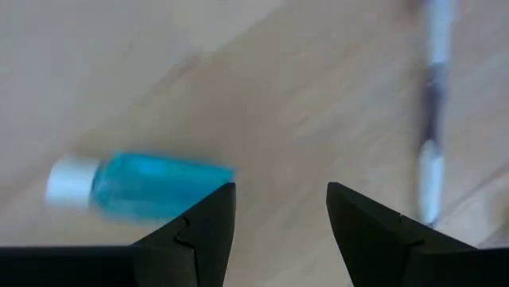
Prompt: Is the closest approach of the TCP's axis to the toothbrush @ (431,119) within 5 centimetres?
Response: no

